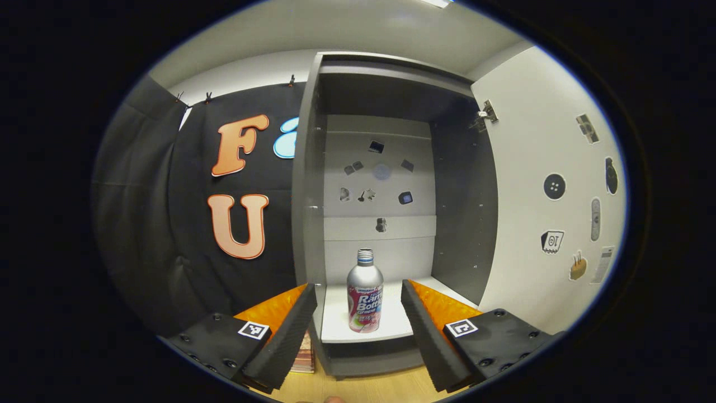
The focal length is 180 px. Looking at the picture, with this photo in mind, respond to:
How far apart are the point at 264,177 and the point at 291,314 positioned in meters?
0.700

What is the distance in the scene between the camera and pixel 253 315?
0.266ft

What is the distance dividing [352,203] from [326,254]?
197 millimetres

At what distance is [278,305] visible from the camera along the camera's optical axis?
0.340 ft

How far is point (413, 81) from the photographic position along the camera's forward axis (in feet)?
0.957

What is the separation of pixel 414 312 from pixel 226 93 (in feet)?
4.331

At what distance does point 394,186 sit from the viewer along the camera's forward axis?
557 millimetres

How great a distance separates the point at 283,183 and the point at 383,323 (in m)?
0.642

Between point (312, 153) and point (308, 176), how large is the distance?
0.057 metres

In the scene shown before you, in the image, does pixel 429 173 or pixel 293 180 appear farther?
pixel 429 173

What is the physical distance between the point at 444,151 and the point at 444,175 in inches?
3.38

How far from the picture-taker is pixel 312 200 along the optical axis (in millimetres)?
300

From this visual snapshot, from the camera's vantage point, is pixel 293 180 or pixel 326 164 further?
pixel 326 164

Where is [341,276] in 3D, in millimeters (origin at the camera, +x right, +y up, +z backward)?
(-47, -263, -521)

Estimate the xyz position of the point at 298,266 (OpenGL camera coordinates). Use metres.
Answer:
(-0.077, -0.095, -0.217)

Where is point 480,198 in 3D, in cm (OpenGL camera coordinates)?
(29.1, 1.2, -34.8)

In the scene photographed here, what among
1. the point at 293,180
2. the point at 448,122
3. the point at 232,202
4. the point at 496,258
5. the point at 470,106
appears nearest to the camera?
the point at 293,180

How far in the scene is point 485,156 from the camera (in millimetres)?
315

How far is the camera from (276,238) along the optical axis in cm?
66.6

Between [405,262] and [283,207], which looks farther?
[283,207]

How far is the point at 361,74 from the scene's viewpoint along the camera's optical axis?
10.78 inches

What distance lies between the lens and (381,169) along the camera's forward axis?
558mm

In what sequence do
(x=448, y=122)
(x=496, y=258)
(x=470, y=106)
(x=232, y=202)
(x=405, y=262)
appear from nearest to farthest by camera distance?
(x=496, y=258), (x=470, y=106), (x=448, y=122), (x=405, y=262), (x=232, y=202)
